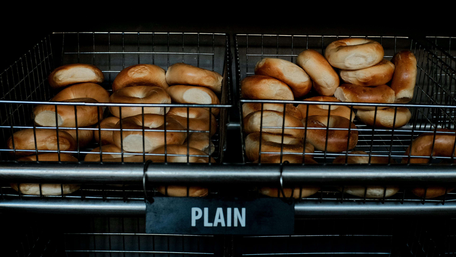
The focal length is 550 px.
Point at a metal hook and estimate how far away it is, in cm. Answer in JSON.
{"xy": [144, 182], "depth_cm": 77.7}
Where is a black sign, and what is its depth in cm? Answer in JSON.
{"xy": [219, 216], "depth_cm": 79.1}
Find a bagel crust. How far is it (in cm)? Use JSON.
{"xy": [149, 136], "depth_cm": 84.4}
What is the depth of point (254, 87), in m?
1.105
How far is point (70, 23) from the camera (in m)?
1.211
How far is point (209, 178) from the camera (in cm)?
78.5
